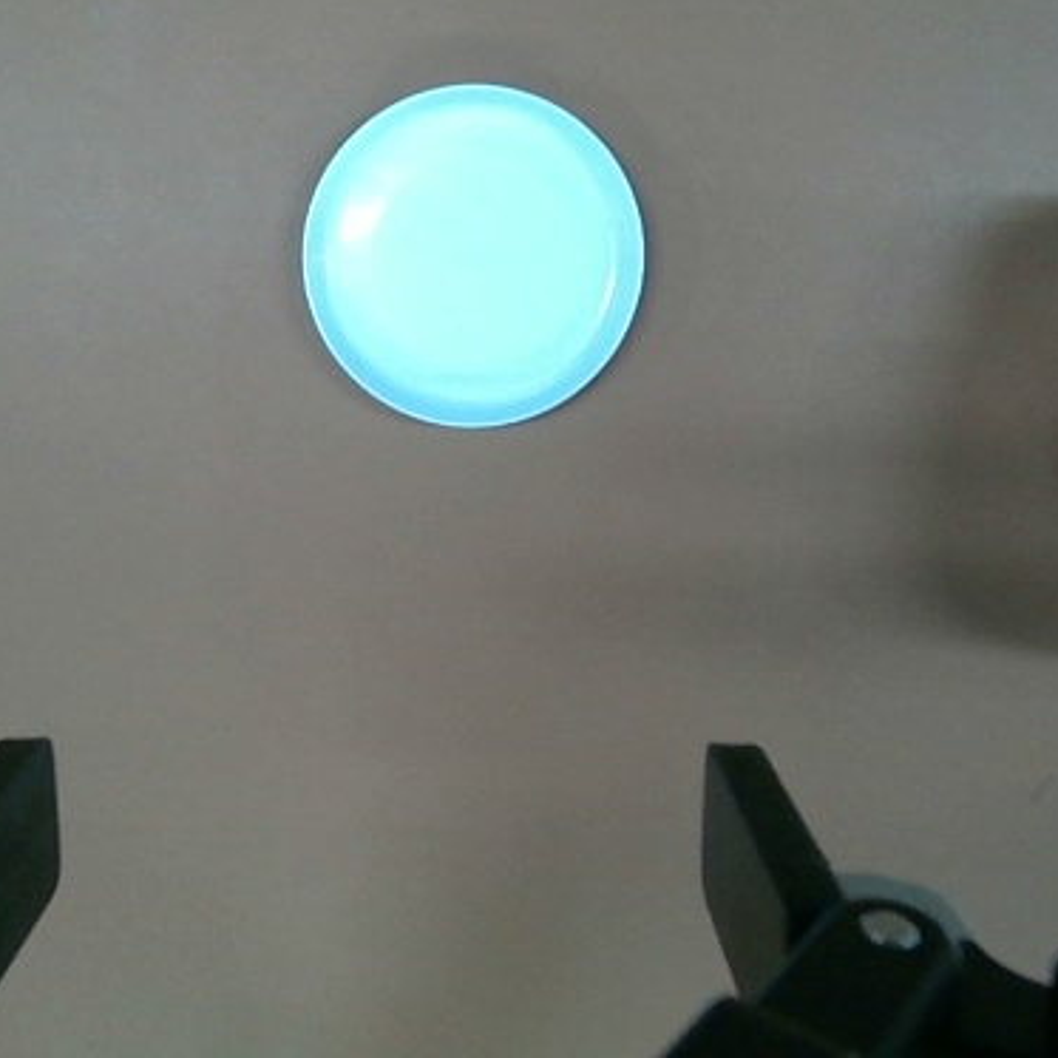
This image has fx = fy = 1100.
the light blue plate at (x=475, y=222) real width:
18.4 cm
